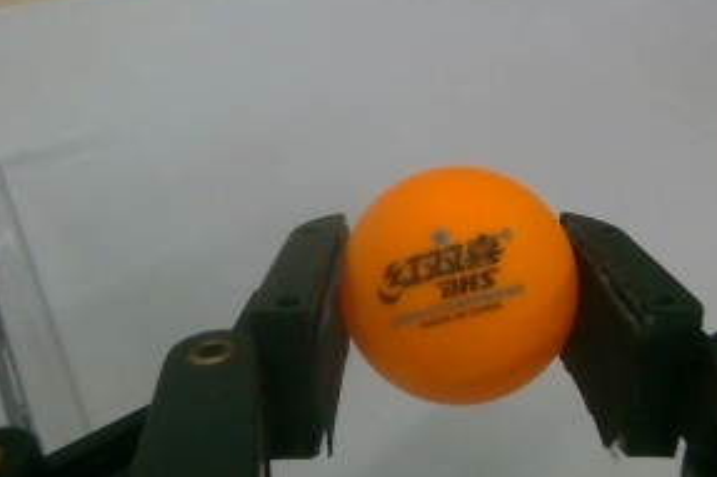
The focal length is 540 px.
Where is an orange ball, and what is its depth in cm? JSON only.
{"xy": [460, 265], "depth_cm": 6.9}
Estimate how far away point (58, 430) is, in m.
0.165
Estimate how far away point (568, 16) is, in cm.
36.1
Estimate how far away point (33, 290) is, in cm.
18.9
